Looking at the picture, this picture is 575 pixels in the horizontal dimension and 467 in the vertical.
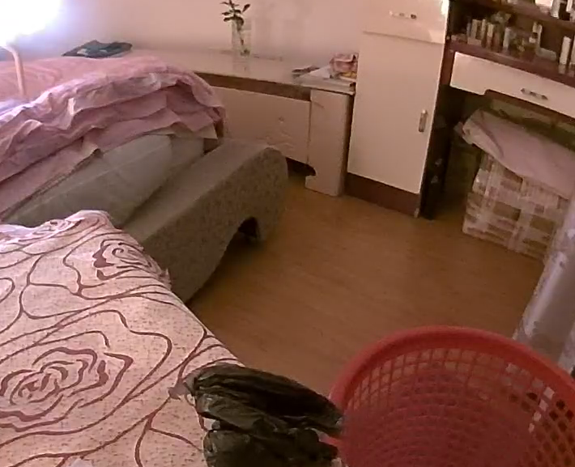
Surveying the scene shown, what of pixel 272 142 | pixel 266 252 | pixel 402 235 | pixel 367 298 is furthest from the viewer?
pixel 272 142

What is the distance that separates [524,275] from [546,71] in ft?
2.119

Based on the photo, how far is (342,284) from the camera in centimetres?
135.8

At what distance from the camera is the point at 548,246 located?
149.7 centimetres

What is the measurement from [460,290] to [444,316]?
0.147m

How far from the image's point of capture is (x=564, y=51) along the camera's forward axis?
4.660 ft

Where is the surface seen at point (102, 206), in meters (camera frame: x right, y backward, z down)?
(-0.381, -0.996, -0.068)

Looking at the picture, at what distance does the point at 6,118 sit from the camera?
838 millimetres

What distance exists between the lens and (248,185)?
1.333 metres

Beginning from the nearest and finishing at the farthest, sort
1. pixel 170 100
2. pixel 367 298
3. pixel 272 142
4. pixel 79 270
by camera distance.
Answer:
1. pixel 79 270
2. pixel 170 100
3. pixel 367 298
4. pixel 272 142

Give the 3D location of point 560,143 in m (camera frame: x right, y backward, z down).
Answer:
(0.906, -1.497, -0.349)

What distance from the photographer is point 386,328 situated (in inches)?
47.74

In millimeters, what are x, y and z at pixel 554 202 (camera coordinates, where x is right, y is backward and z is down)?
(844, -1445, -138)

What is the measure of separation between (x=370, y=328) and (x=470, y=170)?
2.632ft

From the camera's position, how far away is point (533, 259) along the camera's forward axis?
155.0cm

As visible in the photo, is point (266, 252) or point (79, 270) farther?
point (266, 252)

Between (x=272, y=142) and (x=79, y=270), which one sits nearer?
(x=79, y=270)

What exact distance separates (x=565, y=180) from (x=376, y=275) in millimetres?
703

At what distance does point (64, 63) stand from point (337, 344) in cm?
108.6

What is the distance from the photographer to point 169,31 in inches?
95.82

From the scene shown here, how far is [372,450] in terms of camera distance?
1.292 ft

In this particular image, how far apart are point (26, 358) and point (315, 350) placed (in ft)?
3.037

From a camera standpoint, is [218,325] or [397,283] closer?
[218,325]
